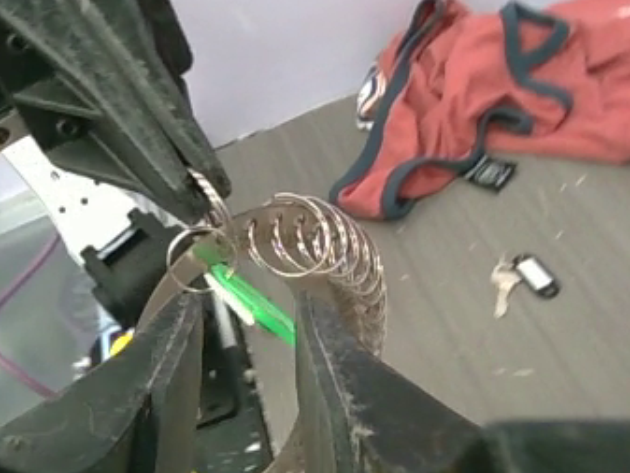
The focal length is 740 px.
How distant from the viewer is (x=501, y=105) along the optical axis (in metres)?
0.715

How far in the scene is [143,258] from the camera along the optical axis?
55.6cm

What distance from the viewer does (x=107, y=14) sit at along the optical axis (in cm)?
18.4

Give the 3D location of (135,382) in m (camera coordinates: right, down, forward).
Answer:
(-0.023, 0.019, 0.094)

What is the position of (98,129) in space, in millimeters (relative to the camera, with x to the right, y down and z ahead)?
(-64, -32, 212)

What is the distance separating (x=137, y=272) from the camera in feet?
1.814

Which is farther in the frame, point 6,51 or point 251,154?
point 251,154

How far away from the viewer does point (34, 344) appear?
28.30 inches

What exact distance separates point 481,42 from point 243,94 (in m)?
0.287

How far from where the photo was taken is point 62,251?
0.800m

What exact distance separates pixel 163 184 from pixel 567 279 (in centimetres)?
49.6

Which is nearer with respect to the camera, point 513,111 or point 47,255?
point 513,111

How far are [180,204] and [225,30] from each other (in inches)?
26.66

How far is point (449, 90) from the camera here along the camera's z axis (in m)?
0.721

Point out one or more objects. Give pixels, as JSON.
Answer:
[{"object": "silvery coiled keyring", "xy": [320, 242]}]

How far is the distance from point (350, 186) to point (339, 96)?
234 millimetres

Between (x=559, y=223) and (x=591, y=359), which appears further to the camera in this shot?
(x=559, y=223)

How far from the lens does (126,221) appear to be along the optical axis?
0.558 metres
